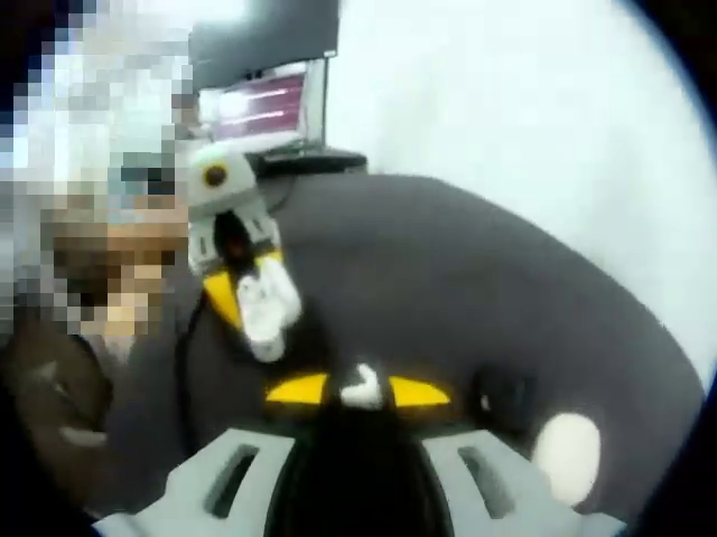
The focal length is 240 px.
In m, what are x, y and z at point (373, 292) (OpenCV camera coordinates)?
(0.013, 0.019, 0.210)

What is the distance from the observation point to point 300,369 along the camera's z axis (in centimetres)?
13.9

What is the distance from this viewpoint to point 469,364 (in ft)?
0.469

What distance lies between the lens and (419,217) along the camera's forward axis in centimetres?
38.6

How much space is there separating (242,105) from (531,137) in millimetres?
920

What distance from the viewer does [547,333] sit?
0.527 ft

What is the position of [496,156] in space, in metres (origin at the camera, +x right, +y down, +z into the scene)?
(0.374, -0.313, 0.514)

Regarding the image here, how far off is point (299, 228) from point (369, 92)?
4.185ft

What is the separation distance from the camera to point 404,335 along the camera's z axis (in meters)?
0.167

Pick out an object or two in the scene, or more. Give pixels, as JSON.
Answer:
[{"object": "small white earphone", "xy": [361, 385]}]

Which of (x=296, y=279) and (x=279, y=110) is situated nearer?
(x=296, y=279)

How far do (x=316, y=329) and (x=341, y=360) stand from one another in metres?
0.034

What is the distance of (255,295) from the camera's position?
0.480 feet

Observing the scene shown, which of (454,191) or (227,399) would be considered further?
(454,191)

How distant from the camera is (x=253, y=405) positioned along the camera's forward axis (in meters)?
0.112

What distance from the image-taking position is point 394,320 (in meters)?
0.181

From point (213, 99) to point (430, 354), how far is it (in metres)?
1.114

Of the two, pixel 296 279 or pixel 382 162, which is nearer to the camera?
pixel 296 279
